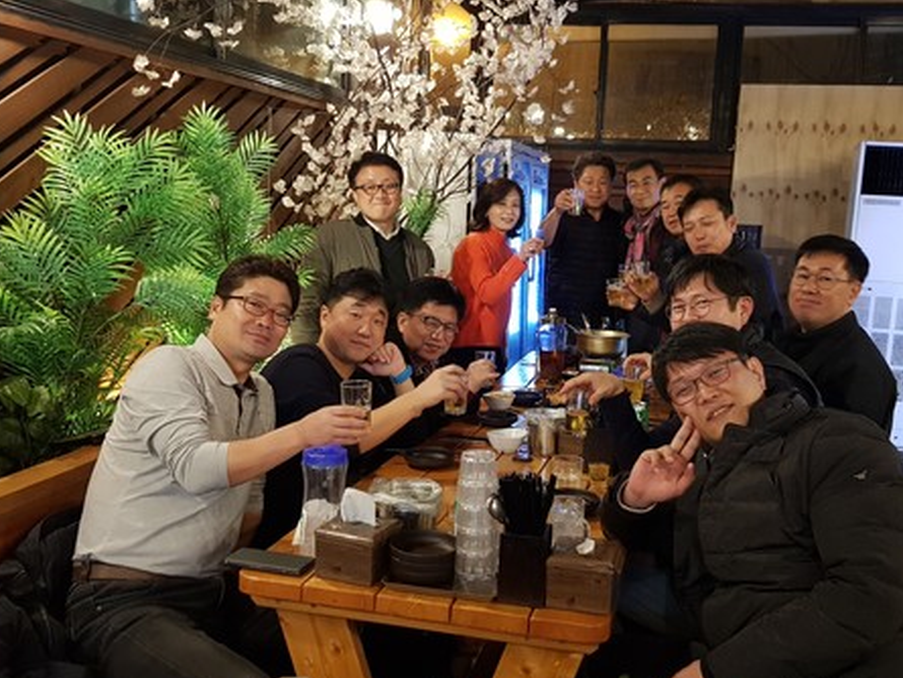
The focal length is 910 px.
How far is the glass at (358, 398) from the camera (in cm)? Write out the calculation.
Edges: (366, 378), (366, 418)
True size ≈ 8.1 cm
Size in pixels = 418 − 378 = 40 px
Distance from the camera = focal length × true size / size in pixels = 910 × 8.1 / 40 = 184.3 cm
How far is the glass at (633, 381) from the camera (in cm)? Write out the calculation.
Edges: (635, 365), (637, 404)
True size ≈ 11.1 cm
Size in pixels = √((637 − 635)² + (404 − 365)²) = 39 px
Distance from the camera = focal length × true size / size in pixels = 910 × 11.1 / 39 = 259.0 cm
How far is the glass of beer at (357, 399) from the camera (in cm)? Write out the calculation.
Edges: (366, 378), (366, 418)
True size ≈ 8.1 cm
Size in pixels = 418 − 378 = 40 px
Distance from the camera = focal length × true size / size in pixels = 910 × 8.1 / 40 = 184.3 cm
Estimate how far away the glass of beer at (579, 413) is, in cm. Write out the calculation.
Edges: (580, 389), (576, 435)
True size ≈ 11.7 cm
Size in pixels = √((580 − 576)² + (435 − 389)²) = 46 px
Distance from the camera = focal length × true size / size in pixels = 910 × 11.7 / 46 = 231.5 cm
